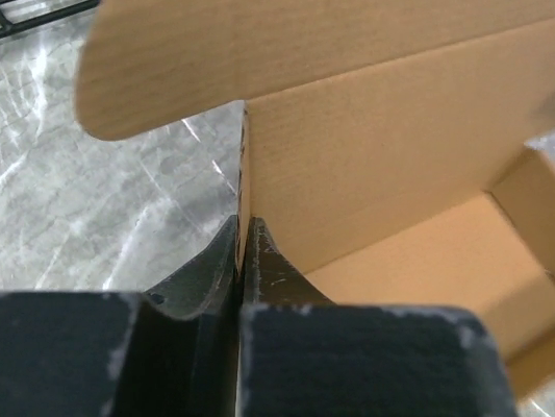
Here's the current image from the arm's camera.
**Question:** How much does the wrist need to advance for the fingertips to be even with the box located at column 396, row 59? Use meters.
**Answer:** 0.023 meters.

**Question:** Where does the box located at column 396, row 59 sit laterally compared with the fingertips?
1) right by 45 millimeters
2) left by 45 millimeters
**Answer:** 1

